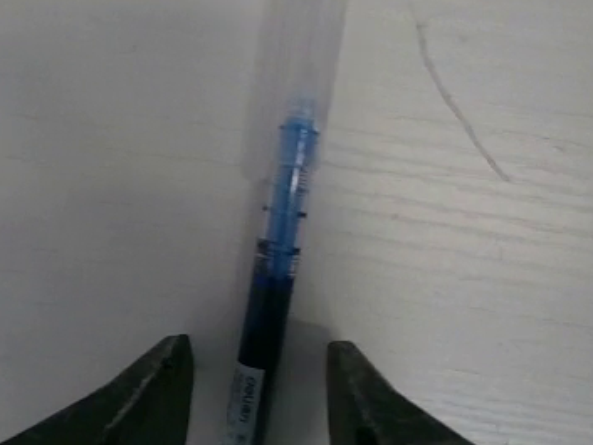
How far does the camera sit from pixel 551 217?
0.150 meters

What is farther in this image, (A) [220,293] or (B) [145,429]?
(A) [220,293]

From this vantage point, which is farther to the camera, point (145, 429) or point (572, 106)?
point (572, 106)

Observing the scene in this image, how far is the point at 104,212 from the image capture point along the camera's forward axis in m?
0.145

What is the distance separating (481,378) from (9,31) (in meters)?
0.130

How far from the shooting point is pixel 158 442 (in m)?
0.110

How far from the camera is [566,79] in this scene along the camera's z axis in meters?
0.148

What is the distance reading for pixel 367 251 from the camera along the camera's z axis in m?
0.149

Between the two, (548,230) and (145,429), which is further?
(548,230)

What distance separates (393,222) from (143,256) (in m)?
0.056

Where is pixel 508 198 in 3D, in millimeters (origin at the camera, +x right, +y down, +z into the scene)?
(47, -5, 149)

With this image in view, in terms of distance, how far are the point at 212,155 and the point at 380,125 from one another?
3.7 cm

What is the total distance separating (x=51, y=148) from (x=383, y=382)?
87 mm

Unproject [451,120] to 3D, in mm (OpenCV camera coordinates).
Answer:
(34, -22, 147)

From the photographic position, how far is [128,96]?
0.472 ft

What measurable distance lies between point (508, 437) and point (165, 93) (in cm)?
11.1

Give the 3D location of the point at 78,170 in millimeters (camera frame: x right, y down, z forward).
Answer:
(-48, -11, 145)

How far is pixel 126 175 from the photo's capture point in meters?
0.145

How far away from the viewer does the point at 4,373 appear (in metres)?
0.147

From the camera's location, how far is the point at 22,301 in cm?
14.6

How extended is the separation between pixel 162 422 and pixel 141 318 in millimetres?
39
